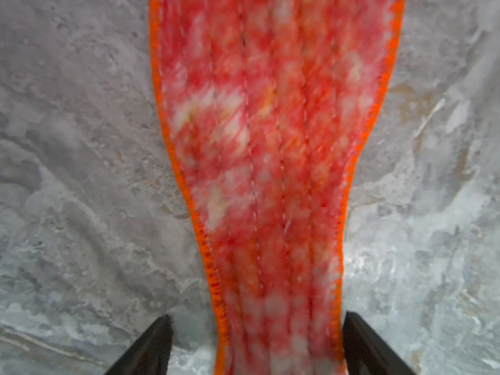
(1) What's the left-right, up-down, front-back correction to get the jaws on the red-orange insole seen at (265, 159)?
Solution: right 0.3 centimetres, then up 6.2 centimetres, then forward 1.1 centimetres
